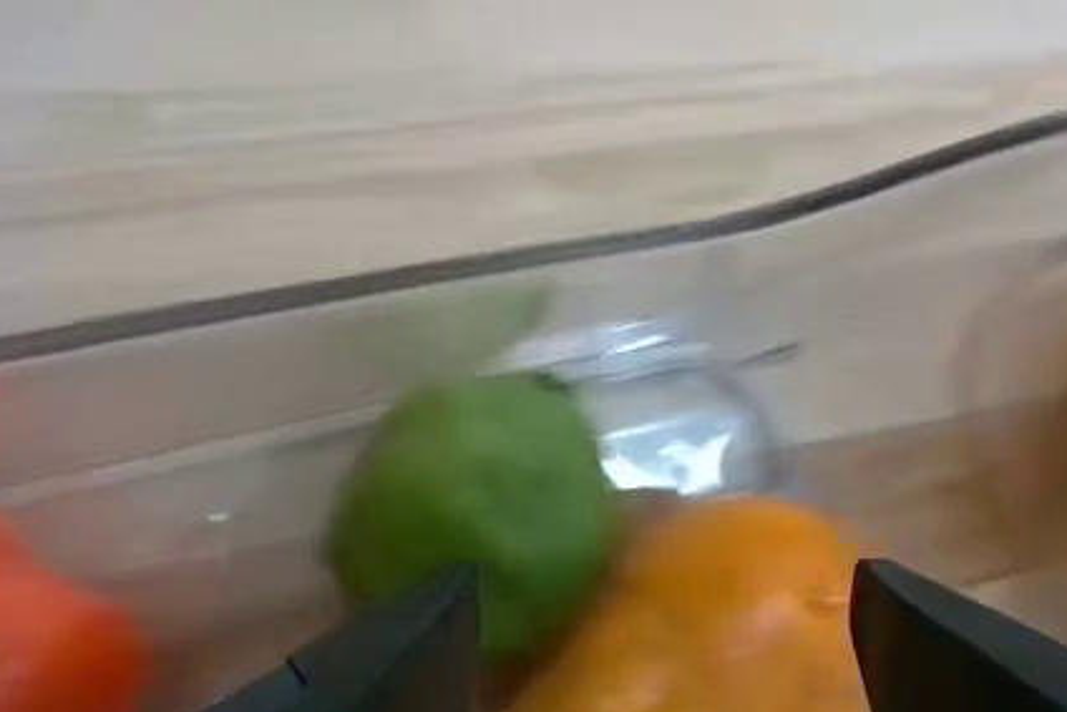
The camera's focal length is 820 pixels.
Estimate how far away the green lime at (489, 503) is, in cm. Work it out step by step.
True size ≈ 4.3 cm
Edge pixels: (365, 447), (608, 558)
Apparent size = √((608 - 365)² + (558 - 447)²) = 267 px
Depth = focal length × true size / apparent size = 820 × 4.3 / 267 = 13.2 cm
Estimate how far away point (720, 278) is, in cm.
19.2
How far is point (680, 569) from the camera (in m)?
0.129
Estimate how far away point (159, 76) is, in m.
0.155
